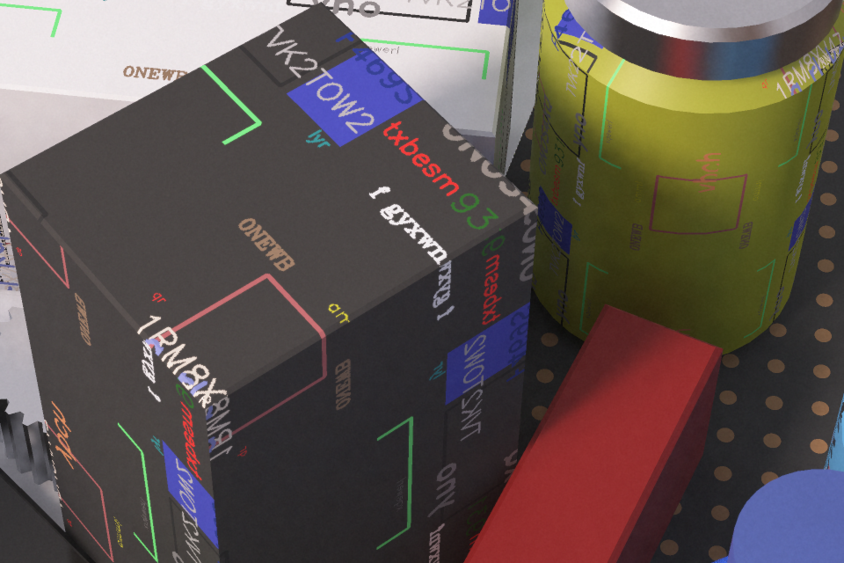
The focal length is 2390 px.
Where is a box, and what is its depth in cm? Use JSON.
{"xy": [275, 314], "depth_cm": 41.4}
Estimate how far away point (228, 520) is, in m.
0.432
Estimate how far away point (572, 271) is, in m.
0.543
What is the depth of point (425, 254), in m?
0.423
